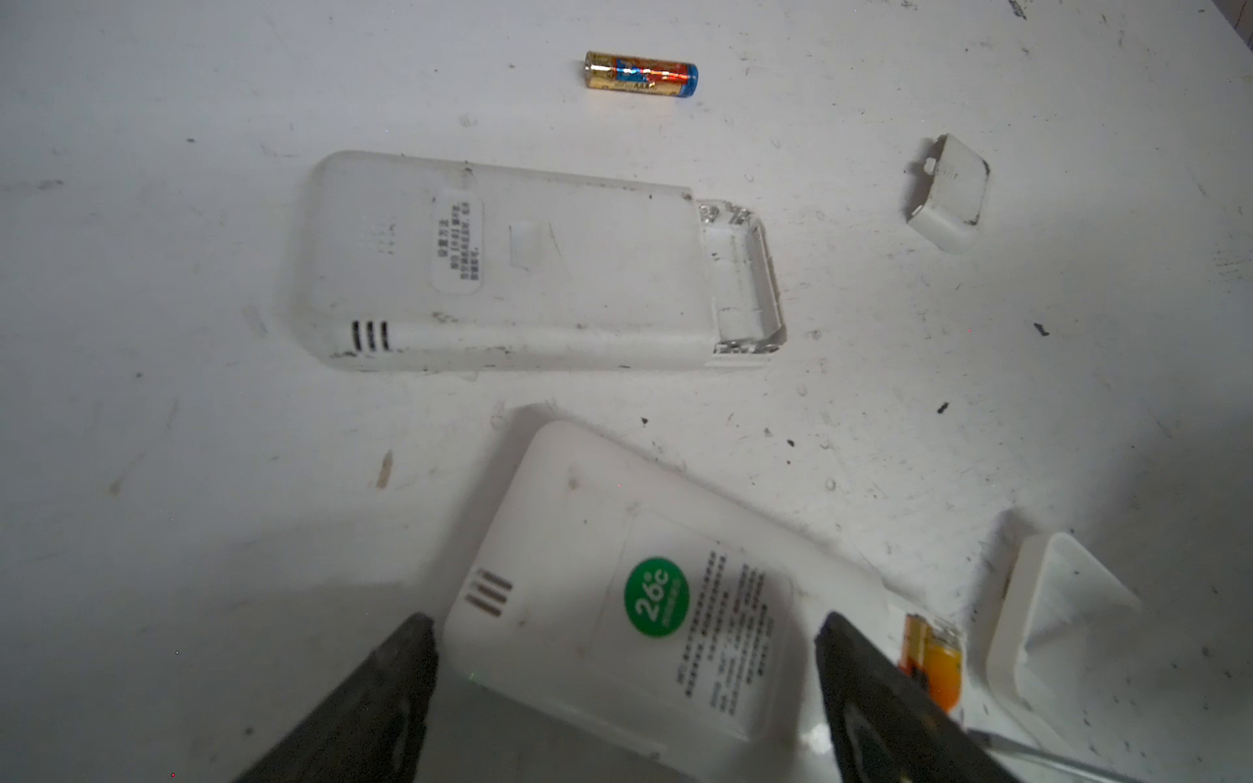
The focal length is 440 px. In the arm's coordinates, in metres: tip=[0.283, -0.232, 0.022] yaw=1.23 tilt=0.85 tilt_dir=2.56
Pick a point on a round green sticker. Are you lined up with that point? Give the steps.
Round green sticker: pixel (657, 595)
Going straight down, the gripper lands at: (620, 636)
Error right in the image ≈ 0.007 m
Error up in the image ≈ 0.007 m
Image right, in the arm's axes = (cos(yaw), sin(yaw)) = (cos(1.23), sin(1.23)) = (0.334, 0.942)
Image up, in the arm's axes = (-sin(yaw), cos(yaw)) = (-0.942, 0.334)
Move = error right × image right + error up × image up = 0.007 × (0.334, 0.942) + 0.007 × (-0.942, 0.334) = (-0.004, 0.009) m
Target = tip + move = (0.283, -0.232) + (-0.004, 0.009) = (0.279, -0.223) m
Distance to move = √((-0.004)² + 0.009²) = 0.010 m
Lined up (within 0.02 m)? 0.010 < 0.02, so yes
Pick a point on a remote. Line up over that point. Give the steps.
Remote: pixel (575, 517)
Going straight down, the gripper lands at: (620, 636)
Error right in the image ≈ -0.011 m
Error up in the image ≈ 0.023 m
Image right, in the arm's axes = (cos(yaw), sin(yaw)) = (cos(1.23), sin(1.23)) = (0.334, 0.942)
Image up, in the arm's axes = (-sin(yaw), cos(yaw)) = (-0.942, 0.334)
Move = error right × image right + error up × image up = -0.011 × (0.334, 0.942) + 0.023 × (-0.942, 0.334) = (-0.025, -0.003) m
Target = tip + move = (0.283, -0.232) + (-0.025, -0.003) = (0.258, -0.235) m
Distance to move = √((-0.025)² + (-0.003)²) = 0.025 m
Lined up before moving (within 0.02 m)? 0.025 ≥ 0.02, so no
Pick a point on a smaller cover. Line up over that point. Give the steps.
Smaller cover: pixel (951, 194)
Going straight down, the gripper lands at: (620, 636)
Error right in the image ≈ 0.140 m
Error up in the image ≈ 0.144 m
Image right, in the arm's axes = (cos(yaw), sin(yaw)) = (cos(1.23), sin(1.23)) = (0.334, 0.942)
Image up, in the arm's axes = (-sin(yaw), cos(yaw)) = (-0.942, 0.334)
Move = error right × image right + error up × image up = 0.140 × (0.334, 0.942) + 0.144 × (-0.942, 0.334) = (-0.089, 0.180) m
Target = tip + move = (0.283, -0.232) + (-0.089, 0.180) = (0.194, -0.052) m
Distance to move = √((-0.089)² + 0.180²) = 0.201 m
Lined up before moving (within 0.02 m)? 0.201 ≥ 0.02, so no
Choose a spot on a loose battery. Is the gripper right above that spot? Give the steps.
Loose battery: pixel (641, 70)
Going straight down, the gripper lands at: (620, 636)
Error right in the image ≈ 0.009 m
Error up in the image ≈ 0.168 m
Image right, in the arm's axes = (cos(yaw), sin(yaw)) = (cos(1.23), sin(1.23)) = (0.334, 0.942)
Image up, in the arm's axes = (-sin(yaw), cos(yaw)) = (-0.942, 0.334)
Move = error right × image right + error up × image up = 0.009 × (0.334, 0.942) + 0.168 × (-0.942, 0.334) = (-0.155, 0.065) m
Target = tip + move = (0.283, -0.232) + (-0.155, 0.065) = (0.128, -0.167) m
Distance to move = √((-0.155)² + 0.065²) = 0.168 m
Lined up (within 0.02 m)? 0.168 ≥ 0.02, so no
